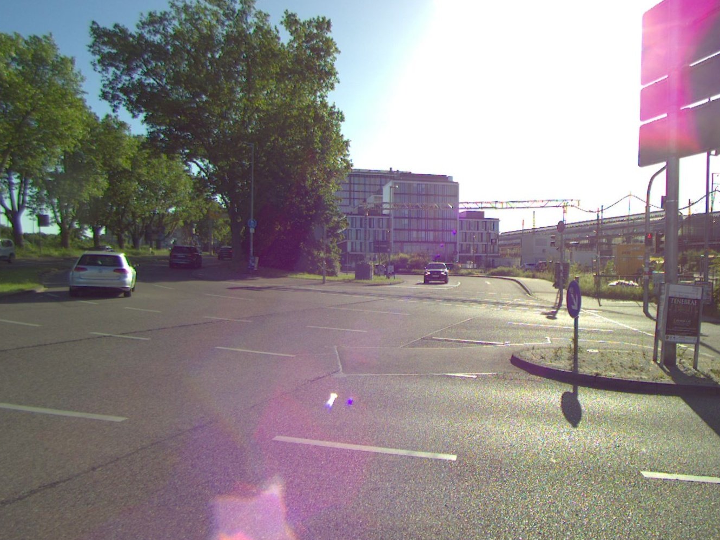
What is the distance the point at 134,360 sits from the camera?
7.52 m

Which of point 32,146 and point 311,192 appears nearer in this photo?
point 311,192

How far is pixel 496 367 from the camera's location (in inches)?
305

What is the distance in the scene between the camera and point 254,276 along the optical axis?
110 ft

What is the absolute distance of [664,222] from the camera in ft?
25.9

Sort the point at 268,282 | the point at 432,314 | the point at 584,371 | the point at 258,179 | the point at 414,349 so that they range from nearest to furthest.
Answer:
the point at 584,371, the point at 414,349, the point at 432,314, the point at 268,282, the point at 258,179

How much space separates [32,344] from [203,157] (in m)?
40.5

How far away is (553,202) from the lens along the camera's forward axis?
3556 centimetres

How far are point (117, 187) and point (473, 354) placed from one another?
77.9m

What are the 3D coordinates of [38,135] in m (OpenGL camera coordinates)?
(-29.84, 12.15, -53.83)

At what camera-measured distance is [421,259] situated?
3039 inches

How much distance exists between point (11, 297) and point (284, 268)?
2674cm

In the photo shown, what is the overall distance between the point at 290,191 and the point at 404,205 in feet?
35.5

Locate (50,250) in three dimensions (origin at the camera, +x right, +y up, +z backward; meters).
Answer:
(-34.80, 2.06, -64.91)

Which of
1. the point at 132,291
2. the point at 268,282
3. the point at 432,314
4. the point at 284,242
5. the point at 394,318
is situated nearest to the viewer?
the point at 394,318

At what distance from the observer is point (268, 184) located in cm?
4349

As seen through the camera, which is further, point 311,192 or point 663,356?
point 311,192

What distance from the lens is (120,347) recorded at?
8.53 meters

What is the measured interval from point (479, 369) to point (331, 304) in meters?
9.76

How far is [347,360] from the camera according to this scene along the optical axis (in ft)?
26.0

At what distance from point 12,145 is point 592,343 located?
59.8 meters

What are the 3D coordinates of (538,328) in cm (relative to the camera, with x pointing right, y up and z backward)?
(436, -137, -1260)

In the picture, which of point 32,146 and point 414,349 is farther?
point 32,146
